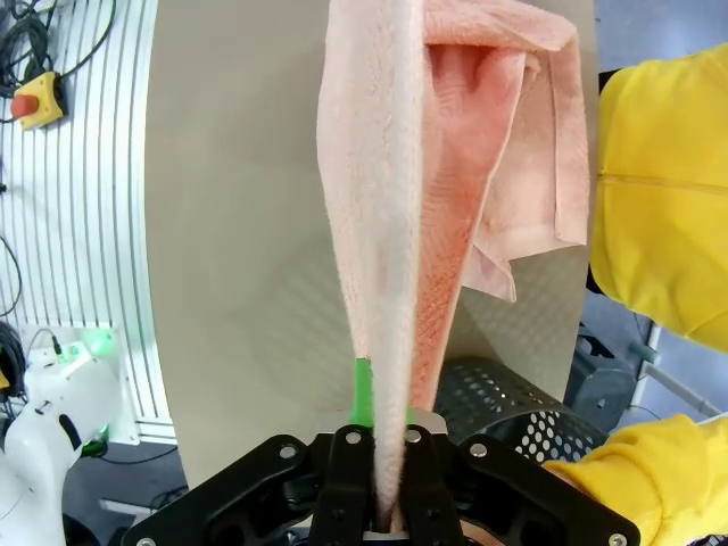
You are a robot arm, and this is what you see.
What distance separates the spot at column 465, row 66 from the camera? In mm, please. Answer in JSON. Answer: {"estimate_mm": 411}
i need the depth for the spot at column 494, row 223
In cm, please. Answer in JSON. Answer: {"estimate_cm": 50.3}
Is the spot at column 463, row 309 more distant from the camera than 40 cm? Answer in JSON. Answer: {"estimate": true}
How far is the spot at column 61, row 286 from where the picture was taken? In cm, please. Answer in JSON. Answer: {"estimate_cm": 59.0}
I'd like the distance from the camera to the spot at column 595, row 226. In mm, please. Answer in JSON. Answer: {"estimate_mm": 533}
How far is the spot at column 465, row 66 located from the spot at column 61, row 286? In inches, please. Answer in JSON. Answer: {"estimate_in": 28.4}
